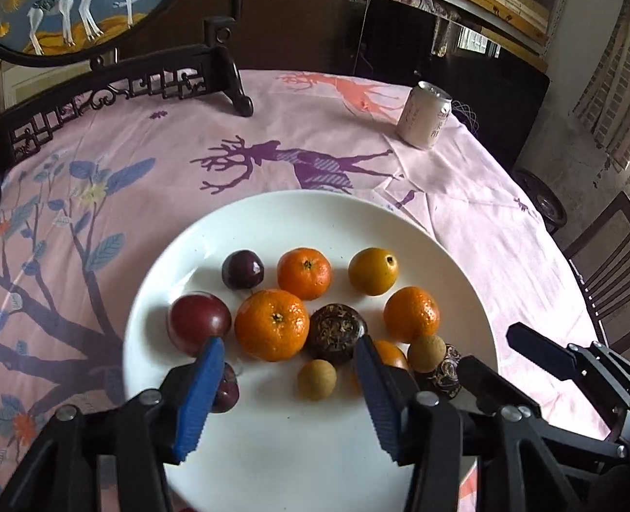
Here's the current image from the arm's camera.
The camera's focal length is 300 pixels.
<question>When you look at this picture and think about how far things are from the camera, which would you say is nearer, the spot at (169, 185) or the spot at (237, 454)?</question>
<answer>The spot at (237, 454).</answer>
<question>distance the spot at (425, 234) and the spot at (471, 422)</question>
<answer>18.9cm.</answer>
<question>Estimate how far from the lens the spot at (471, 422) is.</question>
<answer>7.1cm.</answer>
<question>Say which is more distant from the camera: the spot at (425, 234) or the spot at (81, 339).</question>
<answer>The spot at (425, 234).</answer>
